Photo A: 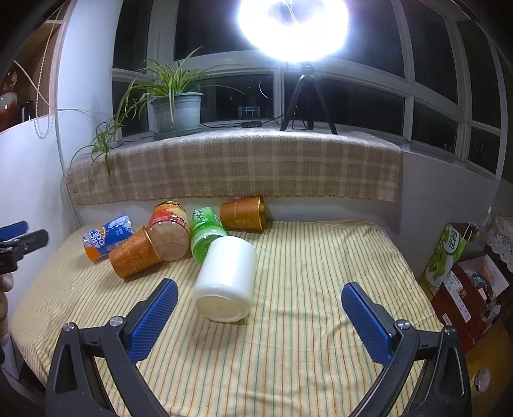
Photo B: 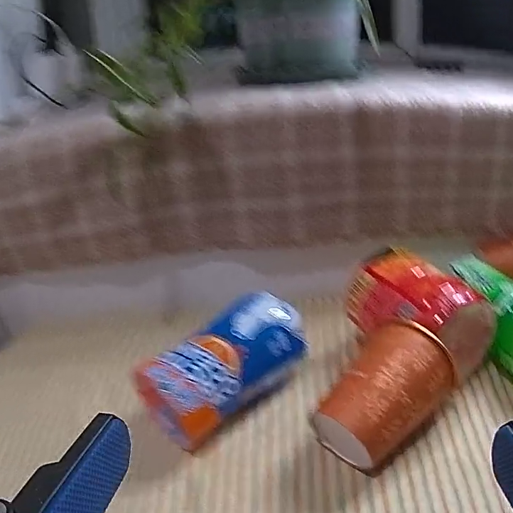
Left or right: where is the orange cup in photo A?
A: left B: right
A: left
